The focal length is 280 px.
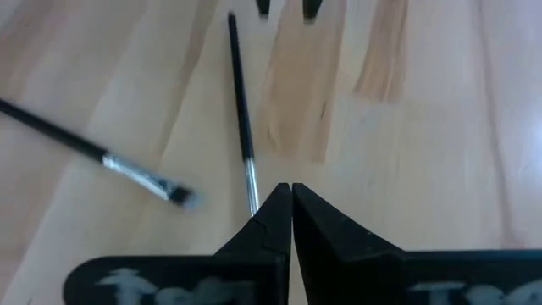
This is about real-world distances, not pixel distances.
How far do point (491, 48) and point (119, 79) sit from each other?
24.4 centimetres

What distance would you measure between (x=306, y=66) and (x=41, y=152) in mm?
157

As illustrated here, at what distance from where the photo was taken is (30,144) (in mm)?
147

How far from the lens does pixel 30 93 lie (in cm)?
15.7

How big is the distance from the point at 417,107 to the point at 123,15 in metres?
0.197

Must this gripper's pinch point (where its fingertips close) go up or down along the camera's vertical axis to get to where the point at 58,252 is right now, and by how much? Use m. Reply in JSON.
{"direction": "down", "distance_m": 0.030}

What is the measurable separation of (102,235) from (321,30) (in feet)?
0.577

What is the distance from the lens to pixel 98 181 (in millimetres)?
142

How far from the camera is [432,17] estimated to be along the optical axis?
19.4 centimetres

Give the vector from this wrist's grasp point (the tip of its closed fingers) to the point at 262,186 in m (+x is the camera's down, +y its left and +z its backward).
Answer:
(0.001, 0.015, -0.037)

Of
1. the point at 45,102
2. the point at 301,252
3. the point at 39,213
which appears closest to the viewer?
the point at 301,252

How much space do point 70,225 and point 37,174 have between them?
3.4 centimetres

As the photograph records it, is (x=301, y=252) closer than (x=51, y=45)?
Yes

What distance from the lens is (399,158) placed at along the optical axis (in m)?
0.156

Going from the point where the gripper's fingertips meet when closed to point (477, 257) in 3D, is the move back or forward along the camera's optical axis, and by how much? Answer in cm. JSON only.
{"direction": "back", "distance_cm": 7.4}

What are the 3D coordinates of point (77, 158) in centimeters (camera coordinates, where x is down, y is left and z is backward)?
(0.4, 10.2, -14.6)

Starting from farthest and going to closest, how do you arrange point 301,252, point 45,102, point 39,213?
point 45,102 → point 39,213 → point 301,252

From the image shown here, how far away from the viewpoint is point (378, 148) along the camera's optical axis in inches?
6.21

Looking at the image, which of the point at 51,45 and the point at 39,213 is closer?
the point at 39,213

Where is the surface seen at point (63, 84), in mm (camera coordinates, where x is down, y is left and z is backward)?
(-39, 121, -160)

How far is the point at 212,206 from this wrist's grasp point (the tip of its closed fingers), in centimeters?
5.2

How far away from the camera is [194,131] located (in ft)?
0.508

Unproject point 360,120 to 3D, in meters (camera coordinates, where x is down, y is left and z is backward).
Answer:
(-0.018, -0.054, -0.163)

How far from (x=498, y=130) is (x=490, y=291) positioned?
17.2 centimetres

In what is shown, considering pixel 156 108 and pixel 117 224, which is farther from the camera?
pixel 156 108

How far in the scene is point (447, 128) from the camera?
0.164 meters

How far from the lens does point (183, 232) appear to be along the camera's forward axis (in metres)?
0.136
